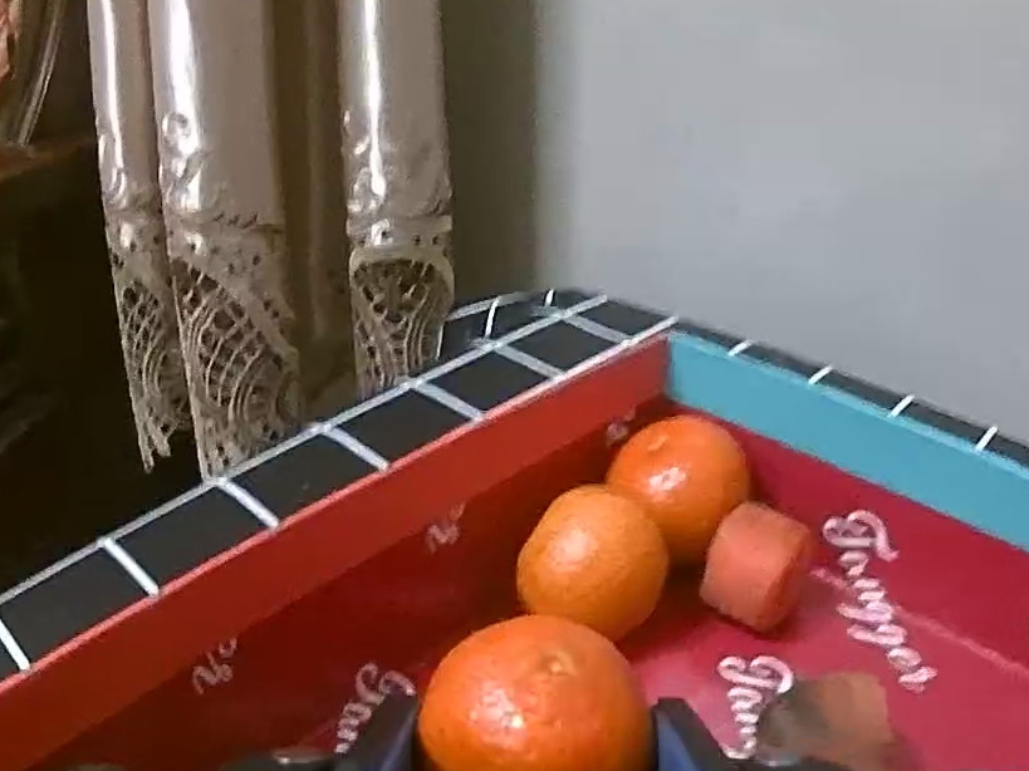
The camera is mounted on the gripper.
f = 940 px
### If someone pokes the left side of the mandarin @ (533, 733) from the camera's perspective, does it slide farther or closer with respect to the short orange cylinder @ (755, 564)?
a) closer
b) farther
a)

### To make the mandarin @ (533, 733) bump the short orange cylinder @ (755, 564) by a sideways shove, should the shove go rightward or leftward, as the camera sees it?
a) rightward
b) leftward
a)

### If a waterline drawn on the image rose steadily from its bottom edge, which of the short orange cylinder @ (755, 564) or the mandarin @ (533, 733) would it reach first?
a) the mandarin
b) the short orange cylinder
a)

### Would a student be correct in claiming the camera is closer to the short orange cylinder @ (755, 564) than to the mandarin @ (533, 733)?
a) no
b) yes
a)

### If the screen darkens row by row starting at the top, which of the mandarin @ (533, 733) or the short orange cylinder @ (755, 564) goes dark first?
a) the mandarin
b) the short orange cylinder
b)

